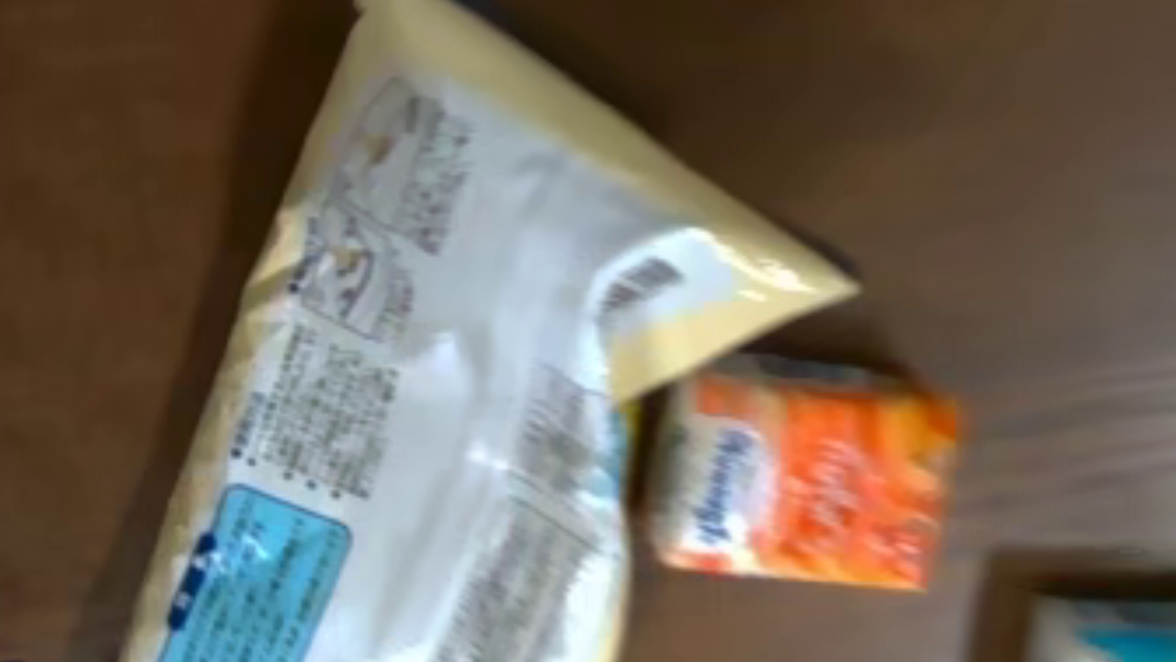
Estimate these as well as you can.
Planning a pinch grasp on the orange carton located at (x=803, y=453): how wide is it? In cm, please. 7.7 cm, roughly.
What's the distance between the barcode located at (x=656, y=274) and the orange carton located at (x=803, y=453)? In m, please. Close to 0.073 m.
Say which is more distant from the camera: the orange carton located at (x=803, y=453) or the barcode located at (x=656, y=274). The orange carton is the farther one.
